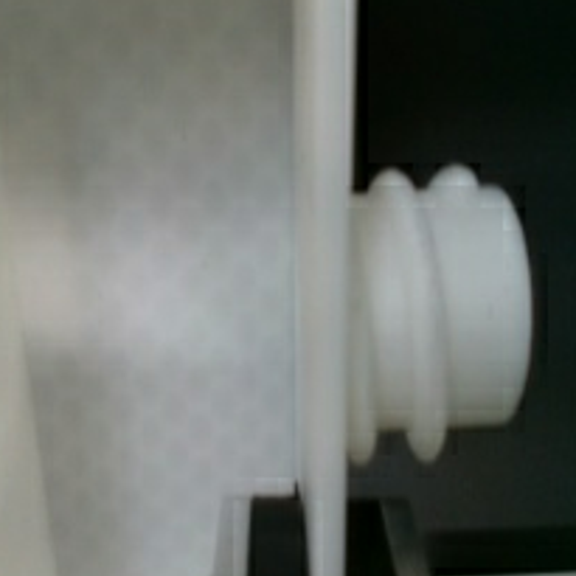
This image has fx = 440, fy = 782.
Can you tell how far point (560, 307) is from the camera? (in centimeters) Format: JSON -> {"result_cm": 10.6}
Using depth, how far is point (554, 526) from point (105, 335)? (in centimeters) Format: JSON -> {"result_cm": 11.9}
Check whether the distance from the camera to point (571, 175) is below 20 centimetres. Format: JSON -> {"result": true}
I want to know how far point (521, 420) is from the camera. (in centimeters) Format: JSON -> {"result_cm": 11.1}
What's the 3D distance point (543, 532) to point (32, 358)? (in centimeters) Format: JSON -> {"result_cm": 13.3}
